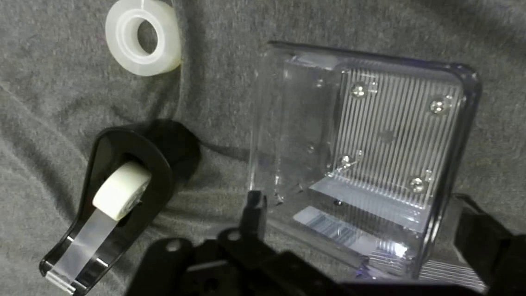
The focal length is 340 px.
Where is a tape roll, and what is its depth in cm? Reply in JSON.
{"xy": [171, 41], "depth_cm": 25.7}
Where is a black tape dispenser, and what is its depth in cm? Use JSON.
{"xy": [172, 144], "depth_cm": 25.3}
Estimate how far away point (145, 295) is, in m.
0.086
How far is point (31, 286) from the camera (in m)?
0.380
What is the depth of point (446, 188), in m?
0.186
